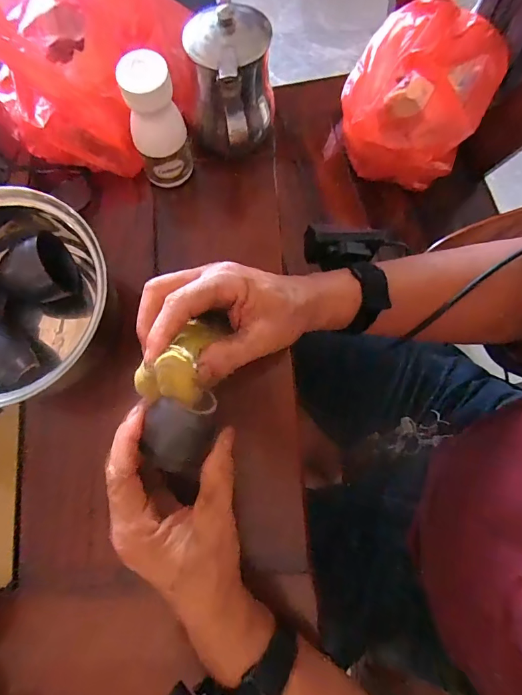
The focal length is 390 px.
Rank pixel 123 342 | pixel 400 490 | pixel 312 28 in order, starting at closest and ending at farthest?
pixel 123 342 < pixel 400 490 < pixel 312 28

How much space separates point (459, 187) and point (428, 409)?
450mm

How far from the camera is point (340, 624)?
1.558 ft

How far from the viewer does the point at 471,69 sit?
592 mm

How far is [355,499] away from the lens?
0.49 metres

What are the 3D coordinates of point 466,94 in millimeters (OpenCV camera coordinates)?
(298, -371, 589)

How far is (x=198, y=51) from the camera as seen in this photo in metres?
0.31

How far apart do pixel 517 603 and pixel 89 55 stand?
57.8cm

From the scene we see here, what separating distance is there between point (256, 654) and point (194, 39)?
461mm

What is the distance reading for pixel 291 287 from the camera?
0.31m

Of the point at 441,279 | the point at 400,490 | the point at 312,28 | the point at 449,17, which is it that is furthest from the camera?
the point at 312,28

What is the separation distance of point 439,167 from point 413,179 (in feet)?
0.14

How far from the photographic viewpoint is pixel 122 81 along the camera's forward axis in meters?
0.29

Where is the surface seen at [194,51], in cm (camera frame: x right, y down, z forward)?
(-5.4, -23.8, 30.9)

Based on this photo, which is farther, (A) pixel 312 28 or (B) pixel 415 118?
(A) pixel 312 28

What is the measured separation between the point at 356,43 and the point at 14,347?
132.7 cm

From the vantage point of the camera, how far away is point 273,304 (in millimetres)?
290

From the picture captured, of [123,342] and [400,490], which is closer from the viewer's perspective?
[123,342]

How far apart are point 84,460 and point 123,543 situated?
0.505 feet

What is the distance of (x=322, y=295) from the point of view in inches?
12.54

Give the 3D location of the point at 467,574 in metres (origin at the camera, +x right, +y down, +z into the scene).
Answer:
(0.185, 0.206, 0.359)

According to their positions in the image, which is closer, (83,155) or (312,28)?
(83,155)

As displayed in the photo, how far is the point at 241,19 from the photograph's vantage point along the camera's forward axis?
0.32 meters
